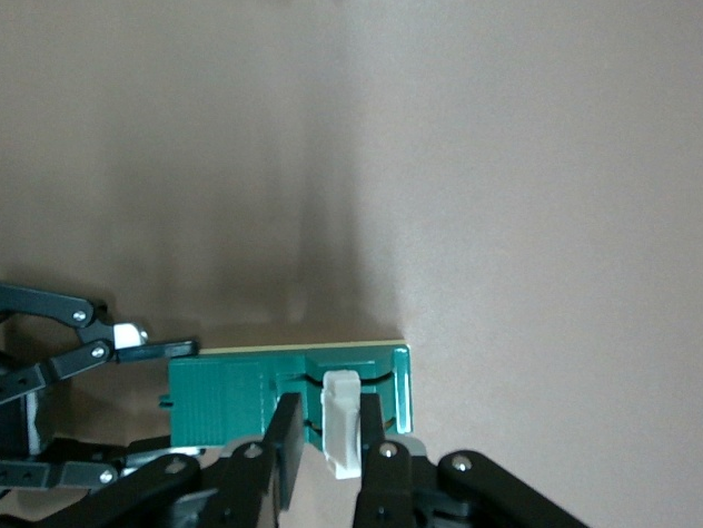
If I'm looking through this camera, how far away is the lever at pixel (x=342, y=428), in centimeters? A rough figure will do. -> Around 14 centimeters.
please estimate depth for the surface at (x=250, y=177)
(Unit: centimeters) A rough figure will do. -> Depth: 24 centimeters.
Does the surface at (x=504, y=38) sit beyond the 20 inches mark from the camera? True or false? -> false
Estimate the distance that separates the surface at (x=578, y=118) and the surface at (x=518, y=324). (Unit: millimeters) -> ~122 millimeters
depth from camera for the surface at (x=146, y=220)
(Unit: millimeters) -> 237 millimeters or so.
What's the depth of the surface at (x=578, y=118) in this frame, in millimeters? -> I'd estimate 242 millimeters.
